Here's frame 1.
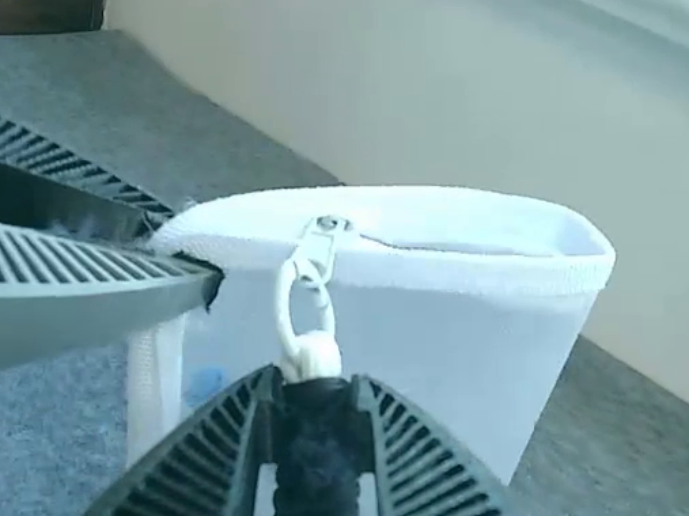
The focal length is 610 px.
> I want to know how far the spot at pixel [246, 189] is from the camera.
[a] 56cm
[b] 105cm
[a] 56cm
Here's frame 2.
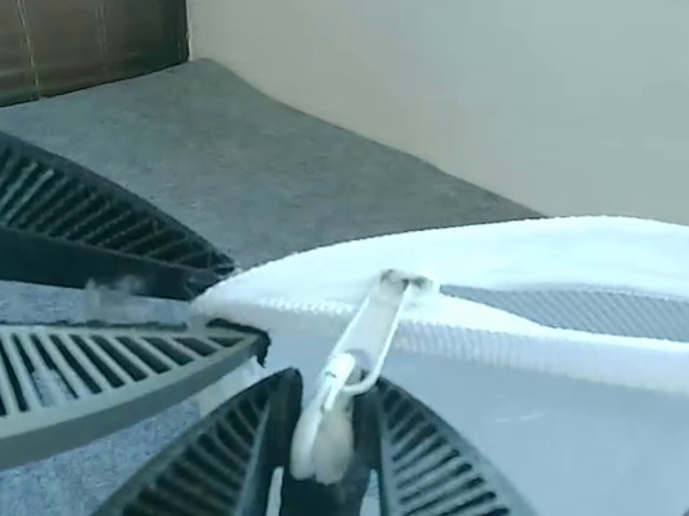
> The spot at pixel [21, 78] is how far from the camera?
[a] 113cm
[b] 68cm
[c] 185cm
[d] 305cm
[b] 68cm
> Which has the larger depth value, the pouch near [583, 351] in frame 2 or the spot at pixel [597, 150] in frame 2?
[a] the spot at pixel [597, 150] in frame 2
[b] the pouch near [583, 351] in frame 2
[a] the spot at pixel [597, 150] in frame 2
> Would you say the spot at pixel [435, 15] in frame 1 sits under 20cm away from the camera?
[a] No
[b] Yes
[a] No
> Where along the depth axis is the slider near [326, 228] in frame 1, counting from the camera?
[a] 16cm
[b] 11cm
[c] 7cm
[a] 16cm
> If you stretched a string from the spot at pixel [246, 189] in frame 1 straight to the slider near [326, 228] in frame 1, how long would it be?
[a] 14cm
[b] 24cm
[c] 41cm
[c] 41cm
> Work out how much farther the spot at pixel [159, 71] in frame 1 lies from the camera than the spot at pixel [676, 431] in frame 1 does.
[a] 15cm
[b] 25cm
[b] 25cm
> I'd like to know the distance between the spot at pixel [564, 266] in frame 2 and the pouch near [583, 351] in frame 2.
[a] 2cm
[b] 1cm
[a] 2cm
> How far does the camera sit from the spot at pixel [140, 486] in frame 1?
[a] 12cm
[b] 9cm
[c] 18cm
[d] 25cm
[b] 9cm
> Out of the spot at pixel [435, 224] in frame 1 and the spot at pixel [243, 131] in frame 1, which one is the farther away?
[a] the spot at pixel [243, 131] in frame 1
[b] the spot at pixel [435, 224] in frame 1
[a] the spot at pixel [243, 131] in frame 1
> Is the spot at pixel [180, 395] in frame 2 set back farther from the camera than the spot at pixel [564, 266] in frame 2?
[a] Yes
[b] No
[b] No
